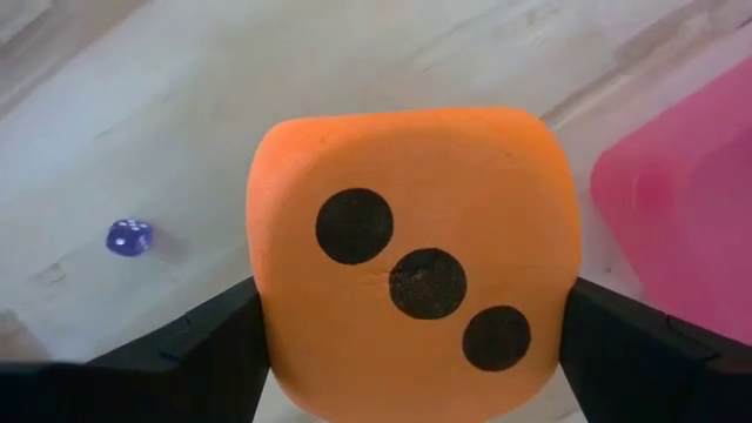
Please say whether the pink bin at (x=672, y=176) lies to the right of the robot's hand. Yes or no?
yes

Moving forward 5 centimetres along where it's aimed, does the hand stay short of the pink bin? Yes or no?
yes

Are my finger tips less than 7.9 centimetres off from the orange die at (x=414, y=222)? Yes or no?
yes

